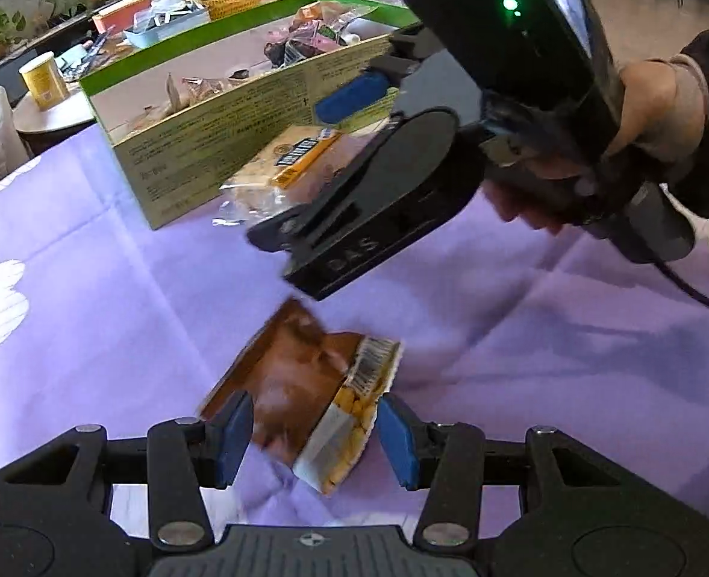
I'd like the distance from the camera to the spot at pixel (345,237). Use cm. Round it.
16
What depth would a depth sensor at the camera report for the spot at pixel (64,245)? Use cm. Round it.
28
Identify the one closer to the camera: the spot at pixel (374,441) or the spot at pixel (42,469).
spot at pixel (42,469)
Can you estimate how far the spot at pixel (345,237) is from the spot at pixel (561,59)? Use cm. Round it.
9
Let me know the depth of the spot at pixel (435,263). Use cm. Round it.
24
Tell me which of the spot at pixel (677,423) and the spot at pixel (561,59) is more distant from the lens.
spot at pixel (677,423)
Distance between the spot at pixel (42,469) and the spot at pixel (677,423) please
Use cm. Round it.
23
